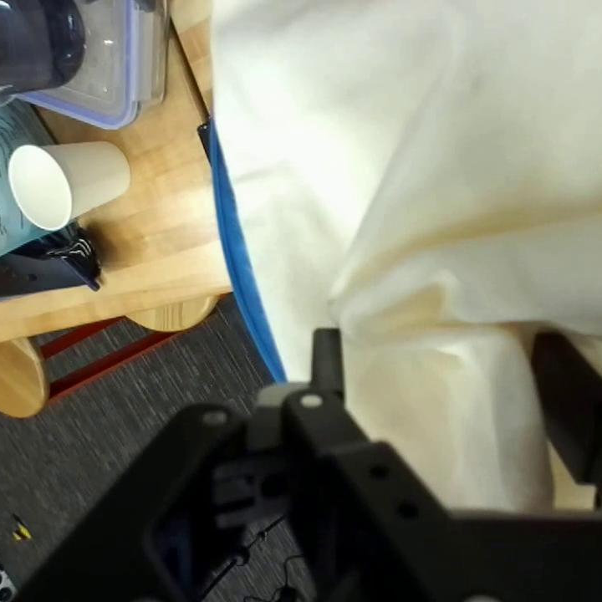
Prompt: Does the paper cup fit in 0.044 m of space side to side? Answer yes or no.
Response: No.

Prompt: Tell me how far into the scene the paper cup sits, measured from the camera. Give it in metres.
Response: 0.573

